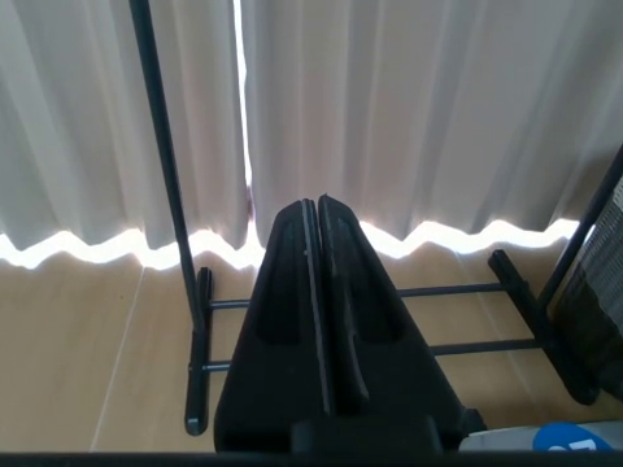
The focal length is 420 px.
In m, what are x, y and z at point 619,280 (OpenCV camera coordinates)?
(0.545, 0.084, 0.776)

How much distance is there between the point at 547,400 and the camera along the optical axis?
2.824ft

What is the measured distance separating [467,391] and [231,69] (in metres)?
0.82

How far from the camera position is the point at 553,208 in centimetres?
117.6

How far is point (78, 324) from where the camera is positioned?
0.99 m

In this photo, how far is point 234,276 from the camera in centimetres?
109.5

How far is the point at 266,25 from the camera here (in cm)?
81.7

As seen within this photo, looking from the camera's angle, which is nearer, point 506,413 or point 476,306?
point 506,413

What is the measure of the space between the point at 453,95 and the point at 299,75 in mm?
343

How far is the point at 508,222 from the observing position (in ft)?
3.93

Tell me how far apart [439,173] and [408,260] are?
24.6 centimetres

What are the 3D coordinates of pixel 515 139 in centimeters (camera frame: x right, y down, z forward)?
(48.0, -22.3, 102.1)

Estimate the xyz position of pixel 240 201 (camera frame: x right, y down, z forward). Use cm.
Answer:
(-18.6, -8.2, 107.3)

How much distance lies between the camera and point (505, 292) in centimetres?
107.7

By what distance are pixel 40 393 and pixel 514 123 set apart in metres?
1.22

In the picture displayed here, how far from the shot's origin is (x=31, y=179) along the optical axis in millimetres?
1004

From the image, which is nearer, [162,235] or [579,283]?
[579,283]

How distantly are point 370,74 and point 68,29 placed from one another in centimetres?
61.7

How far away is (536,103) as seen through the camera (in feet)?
3.17

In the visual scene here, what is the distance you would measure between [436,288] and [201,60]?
0.77 meters

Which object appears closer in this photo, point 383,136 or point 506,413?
point 506,413
